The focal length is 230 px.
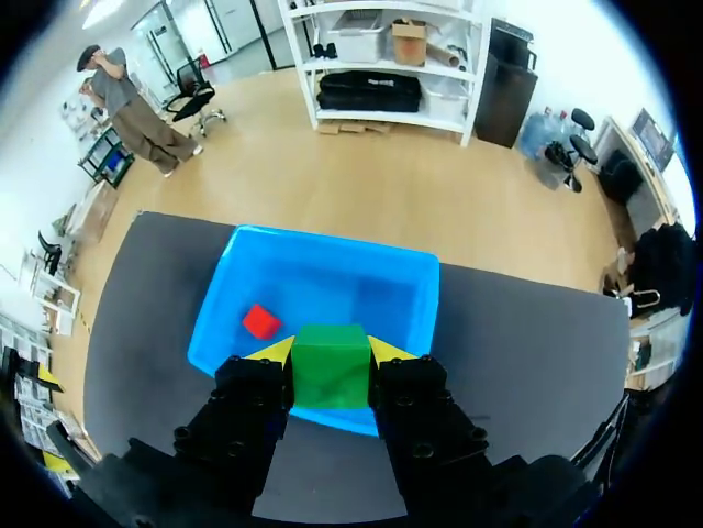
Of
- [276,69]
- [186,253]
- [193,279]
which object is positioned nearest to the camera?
[193,279]

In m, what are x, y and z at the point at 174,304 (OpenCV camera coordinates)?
(-0.268, 0.078, 0.304)

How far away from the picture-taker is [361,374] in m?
0.093

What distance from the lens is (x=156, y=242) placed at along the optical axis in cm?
35.9

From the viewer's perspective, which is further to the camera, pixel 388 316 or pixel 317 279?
pixel 317 279

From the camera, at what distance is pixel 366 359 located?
94 millimetres

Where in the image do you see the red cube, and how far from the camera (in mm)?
(260, 320), 239 mm

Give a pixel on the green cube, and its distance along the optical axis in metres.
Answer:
(330, 366), 0.093 metres

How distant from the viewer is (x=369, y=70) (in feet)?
4.243

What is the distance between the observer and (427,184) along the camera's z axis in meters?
1.207

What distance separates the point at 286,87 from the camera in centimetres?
206.7

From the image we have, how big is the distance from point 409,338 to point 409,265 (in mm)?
81

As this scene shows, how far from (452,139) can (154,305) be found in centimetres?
178.4

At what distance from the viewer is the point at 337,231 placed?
45.64 inches

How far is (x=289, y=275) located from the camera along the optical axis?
28.9cm

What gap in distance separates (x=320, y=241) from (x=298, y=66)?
4.746 feet

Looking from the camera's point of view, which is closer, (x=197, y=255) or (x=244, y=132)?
(x=197, y=255)

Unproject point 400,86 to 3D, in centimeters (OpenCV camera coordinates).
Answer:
(40.9, -113.4, 120.9)

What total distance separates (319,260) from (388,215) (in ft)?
3.143
